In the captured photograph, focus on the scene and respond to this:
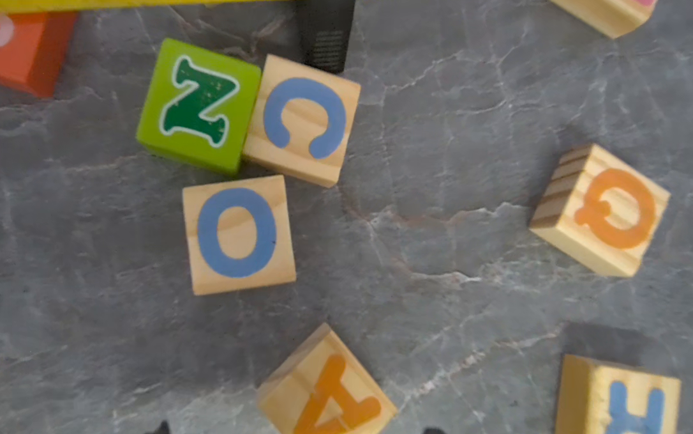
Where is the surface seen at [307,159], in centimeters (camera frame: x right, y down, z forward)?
(-1.2, -1.6, 12.7)

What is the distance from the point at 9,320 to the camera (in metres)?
0.117

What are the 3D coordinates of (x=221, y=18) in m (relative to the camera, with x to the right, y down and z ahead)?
(-0.041, -0.061, 0.136)

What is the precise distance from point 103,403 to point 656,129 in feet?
0.685

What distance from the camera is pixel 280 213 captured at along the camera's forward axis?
0.124 meters

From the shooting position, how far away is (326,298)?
0.141 meters

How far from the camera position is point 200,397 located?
13.0 cm

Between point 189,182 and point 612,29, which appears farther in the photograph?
point 612,29

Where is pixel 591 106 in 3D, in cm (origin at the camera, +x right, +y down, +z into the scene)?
(8.5, -3.7, 16.8)

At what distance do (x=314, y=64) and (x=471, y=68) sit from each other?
57 mm

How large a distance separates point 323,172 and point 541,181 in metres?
0.080

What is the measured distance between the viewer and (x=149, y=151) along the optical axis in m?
0.129

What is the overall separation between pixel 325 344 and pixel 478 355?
0.186 ft

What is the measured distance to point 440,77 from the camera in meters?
0.154

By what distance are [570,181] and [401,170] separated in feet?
0.175

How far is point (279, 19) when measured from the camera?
14.1cm

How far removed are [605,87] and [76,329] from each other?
0.196 metres

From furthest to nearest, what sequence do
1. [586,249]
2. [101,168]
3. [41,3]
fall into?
[586,249], [101,168], [41,3]

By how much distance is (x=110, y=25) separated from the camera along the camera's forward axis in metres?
0.128

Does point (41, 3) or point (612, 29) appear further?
point (612, 29)

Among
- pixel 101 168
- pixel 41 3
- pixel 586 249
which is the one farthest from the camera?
pixel 586 249

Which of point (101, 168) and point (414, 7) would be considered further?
point (414, 7)

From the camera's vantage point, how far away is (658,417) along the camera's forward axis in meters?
0.150
